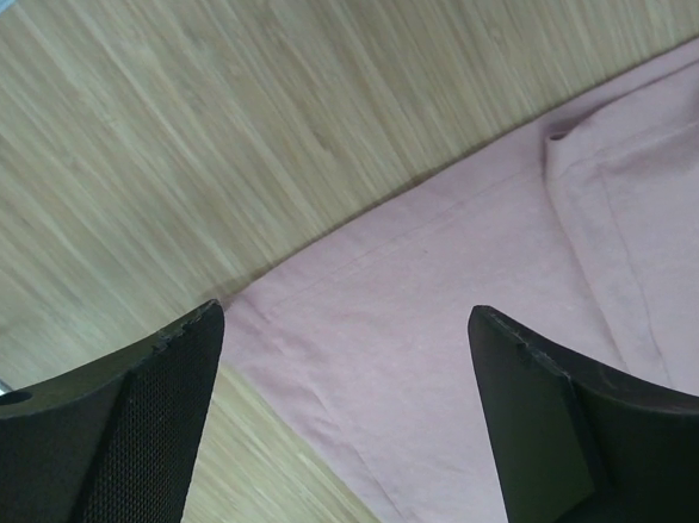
Query: Now determine: pixel (452, 458) or pixel (556, 78), which is farther from the camera?
(A) pixel (452, 458) (B) pixel (556, 78)
Result: (A) pixel (452, 458)
Query: What's the camera's distance to pixel (72, 101)?
(A) 110 mm (B) 215 mm
Result: (B) 215 mm
Query: What is the depth value of pixel (171, 66)?
(A) 784 mm (B) 208 mm (C) 404 mm
Result: (B) 208 mm
Query: Along the viewing direction, how far away is pixel (632, 232)?
(A) 877 mm (B) 229 mm (C) 117 mm (D) 448 mm
Result: (B) 229 mm
Query: What depth does the camera see pixel (657, 194) at?
(A) 220 mm (B) 112 mm (C) 433 mm
Result: (A) 220 mm
Query: what's the real distance pixel (657, 194) to pixel (72, 101)
(A) 545 mm (B) 2084 mm (C) 279 mm (D) 1066 mm
Result: (C) 279 mm
Query: I'd like the distance from the camera to pixel (284, 191).
(A) 232 mm (B) 143 mm
Result: (A) 232 mm
